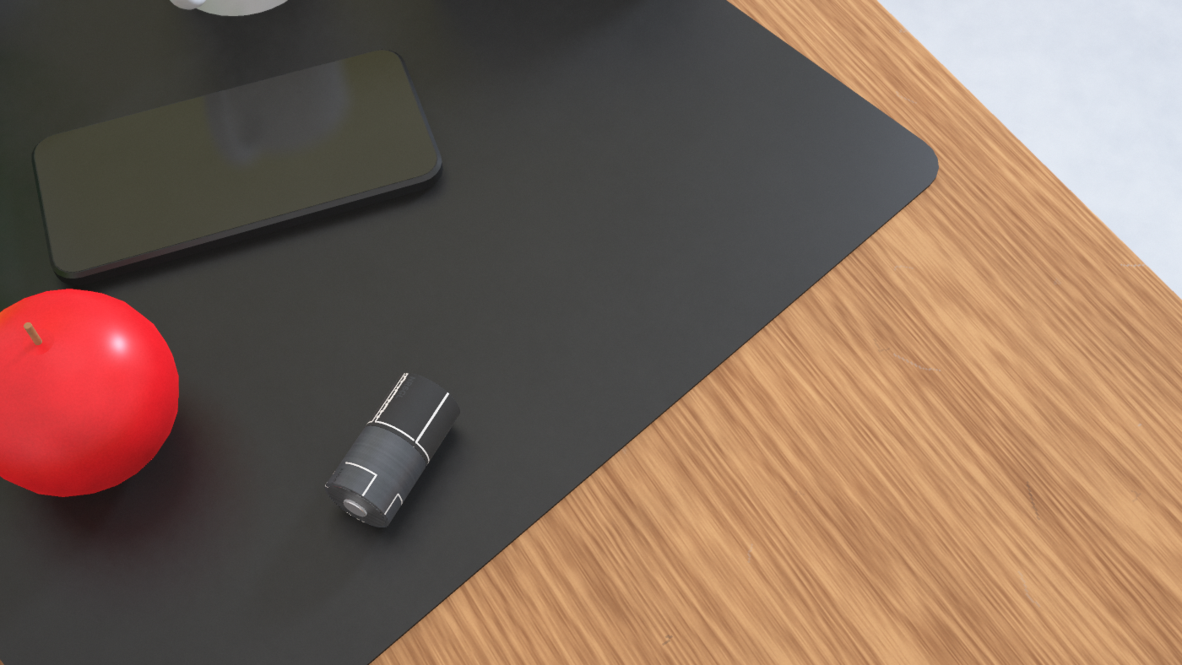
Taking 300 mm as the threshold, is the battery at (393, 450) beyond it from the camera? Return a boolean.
true

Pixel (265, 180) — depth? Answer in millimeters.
569 mm

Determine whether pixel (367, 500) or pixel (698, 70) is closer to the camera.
pixel (367, 500)

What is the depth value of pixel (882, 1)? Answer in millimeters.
1926 mm

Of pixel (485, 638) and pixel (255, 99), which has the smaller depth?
pixel (485, 638)

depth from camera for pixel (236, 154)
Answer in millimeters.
577 mm

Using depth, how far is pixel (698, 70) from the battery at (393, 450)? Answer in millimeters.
232 mm

